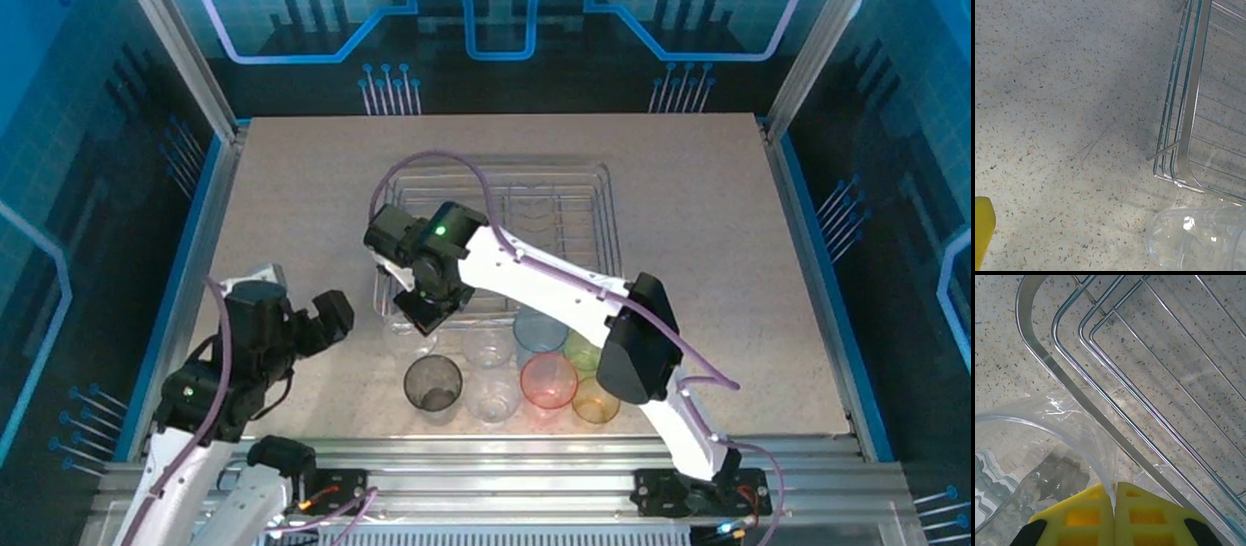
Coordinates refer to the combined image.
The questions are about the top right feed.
Query: Does aligning the hand with the dish rack at 1196,65 involve moving right?
Result: Yes.
Query: depth of the dish rack at 1196,65
Tell me briefly.
Result: 0.230 meters, roughly.
Query: How far should the fingers shift up or down, in the wrist frame, to be in line with the dish rack at 1196,65? Tell me briefly.
Result: That's 0.010 meters up, gripper frame.
